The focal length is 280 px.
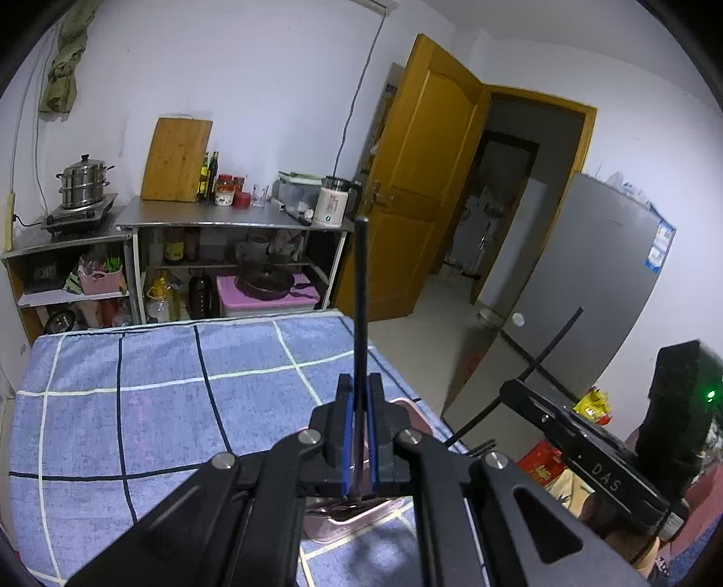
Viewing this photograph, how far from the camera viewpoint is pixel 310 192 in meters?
1.349

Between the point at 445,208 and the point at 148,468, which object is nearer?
the point at 148,468

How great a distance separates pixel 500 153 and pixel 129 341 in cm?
373.8

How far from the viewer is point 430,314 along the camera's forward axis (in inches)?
97.02

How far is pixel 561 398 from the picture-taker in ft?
2.770

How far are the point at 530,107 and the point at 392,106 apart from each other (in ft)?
7.271

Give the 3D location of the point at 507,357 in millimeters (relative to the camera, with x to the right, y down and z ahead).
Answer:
(644, 206, 1060)

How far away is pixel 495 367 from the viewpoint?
111.1cm

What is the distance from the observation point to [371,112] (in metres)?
1.450

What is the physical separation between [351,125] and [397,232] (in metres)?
0.762

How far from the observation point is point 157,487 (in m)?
0.223

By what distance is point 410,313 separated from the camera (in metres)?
2.316

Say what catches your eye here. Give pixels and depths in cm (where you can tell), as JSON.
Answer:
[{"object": "black chopstick", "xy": [360, 294]}, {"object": "blue checked cloth", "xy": [158, 407], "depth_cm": 31.9}]

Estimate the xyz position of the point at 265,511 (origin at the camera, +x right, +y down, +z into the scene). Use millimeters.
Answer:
(-21, 46, 48)

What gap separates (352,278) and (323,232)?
344 millimetres

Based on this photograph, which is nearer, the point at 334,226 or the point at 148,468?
the point at 148,468

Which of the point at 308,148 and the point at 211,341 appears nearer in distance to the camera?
the point at 211,341

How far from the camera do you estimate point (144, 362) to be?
14.58 inches
